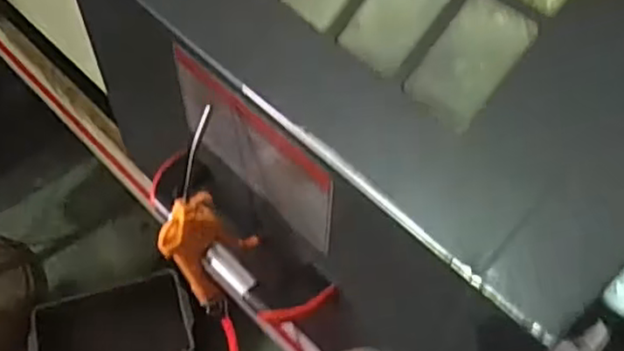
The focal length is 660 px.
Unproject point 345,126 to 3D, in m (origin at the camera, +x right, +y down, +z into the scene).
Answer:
(0.024, -0.035, 0.472)

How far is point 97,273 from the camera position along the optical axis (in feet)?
5.56

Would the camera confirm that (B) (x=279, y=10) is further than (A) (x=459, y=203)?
Yes

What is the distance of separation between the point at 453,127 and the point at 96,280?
56.64 inches

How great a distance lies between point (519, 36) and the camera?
428mm

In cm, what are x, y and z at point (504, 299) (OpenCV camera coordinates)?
(11.9, 7.6, 40.8)

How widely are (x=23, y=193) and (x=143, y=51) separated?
1351 mm

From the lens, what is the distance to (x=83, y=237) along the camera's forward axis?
1.72m

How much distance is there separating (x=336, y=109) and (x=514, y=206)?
0.466ft

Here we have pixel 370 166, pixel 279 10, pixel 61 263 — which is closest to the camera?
pixel 370 166

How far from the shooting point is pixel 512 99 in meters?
0.42

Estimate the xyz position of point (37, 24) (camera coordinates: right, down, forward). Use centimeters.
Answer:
(-42.2, -23.3, 101.7)

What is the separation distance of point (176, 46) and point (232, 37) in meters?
0.06

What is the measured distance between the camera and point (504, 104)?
1.388ft

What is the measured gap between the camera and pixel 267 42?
1.681 ft

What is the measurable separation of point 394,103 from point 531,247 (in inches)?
5.21

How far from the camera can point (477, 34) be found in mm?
441

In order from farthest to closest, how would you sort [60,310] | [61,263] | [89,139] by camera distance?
[61,263] > [60,310] > [89,139]

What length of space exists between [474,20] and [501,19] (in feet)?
0.06

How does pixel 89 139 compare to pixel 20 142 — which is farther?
pixel 20 142

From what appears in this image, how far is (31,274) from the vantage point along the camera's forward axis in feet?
5.40

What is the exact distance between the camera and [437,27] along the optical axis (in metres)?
0.45

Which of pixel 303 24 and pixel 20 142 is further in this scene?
pixel 20 142
